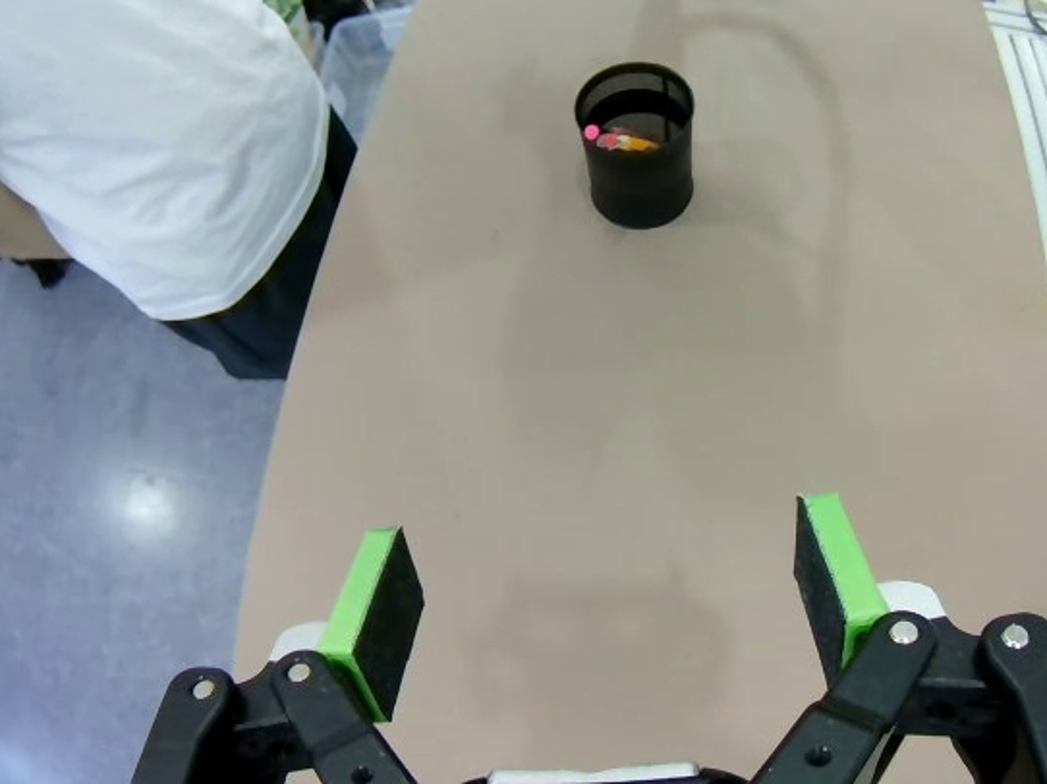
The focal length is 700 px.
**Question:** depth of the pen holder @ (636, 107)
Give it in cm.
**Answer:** approx. 50.5 cm

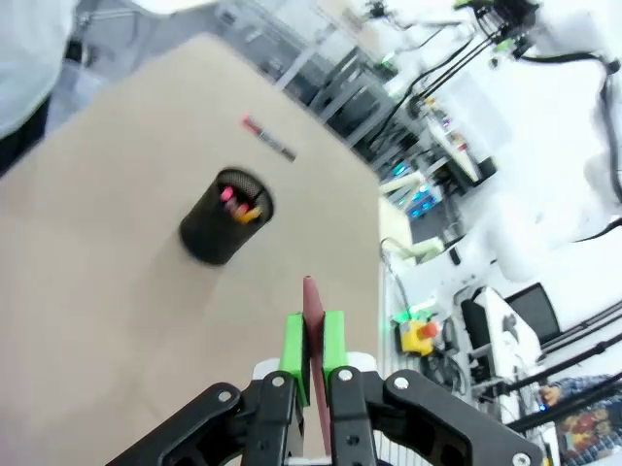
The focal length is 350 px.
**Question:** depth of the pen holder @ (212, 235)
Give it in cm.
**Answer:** approx. 39.7 cm

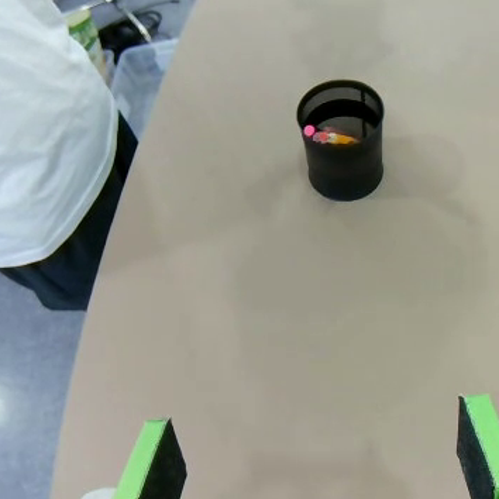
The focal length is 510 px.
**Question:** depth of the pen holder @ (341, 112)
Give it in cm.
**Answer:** approx. 50.5 cm

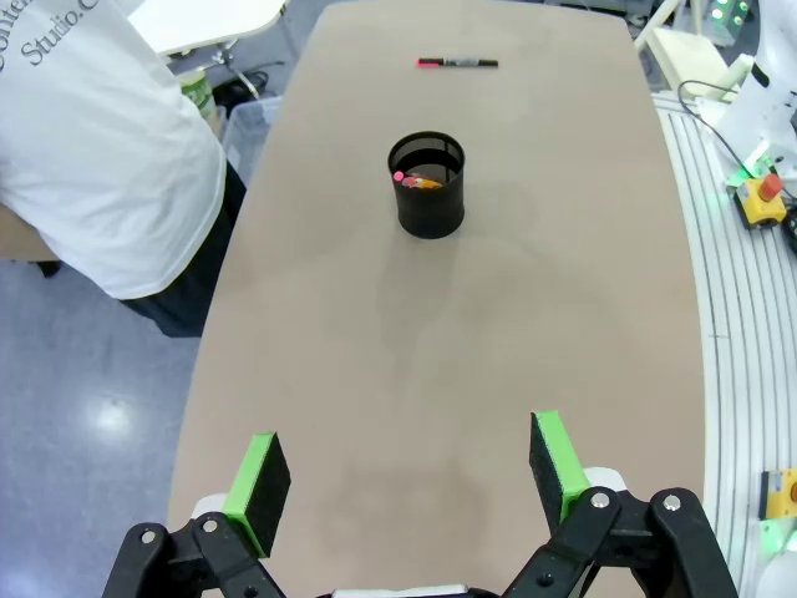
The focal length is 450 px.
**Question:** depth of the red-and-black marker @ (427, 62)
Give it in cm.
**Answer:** approx. 65.4 cm

